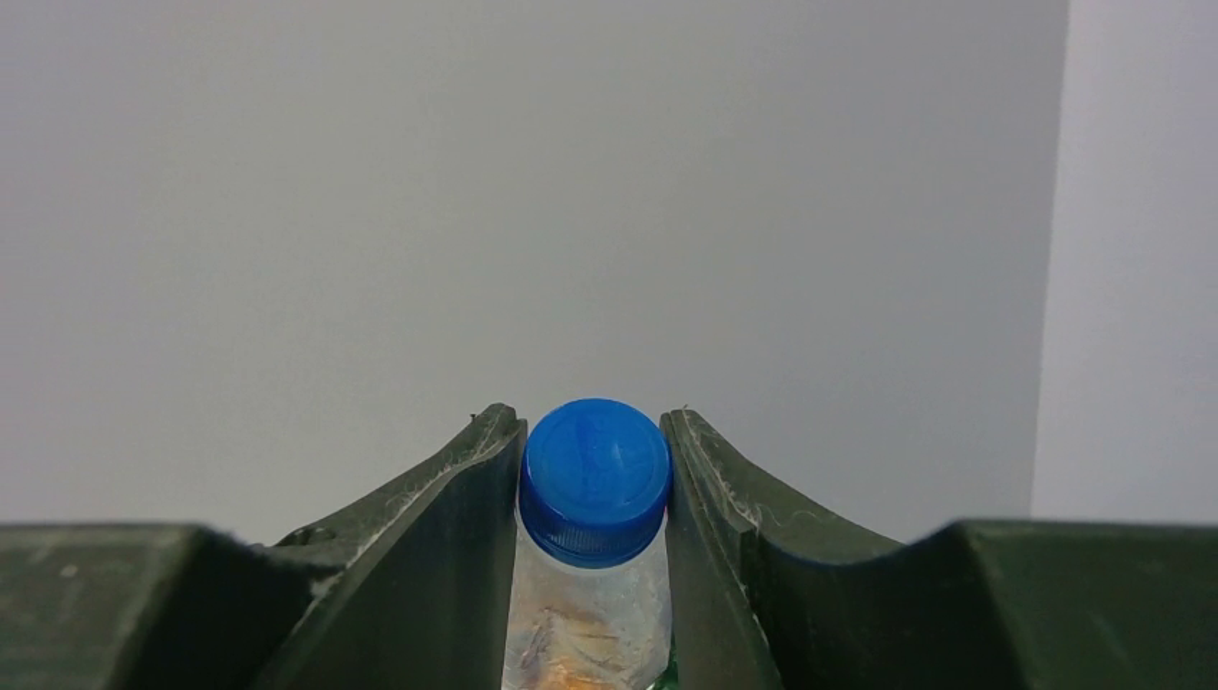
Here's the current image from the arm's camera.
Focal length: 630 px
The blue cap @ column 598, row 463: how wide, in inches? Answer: 1.0 in
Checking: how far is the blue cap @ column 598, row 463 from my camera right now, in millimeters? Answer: 112 mm
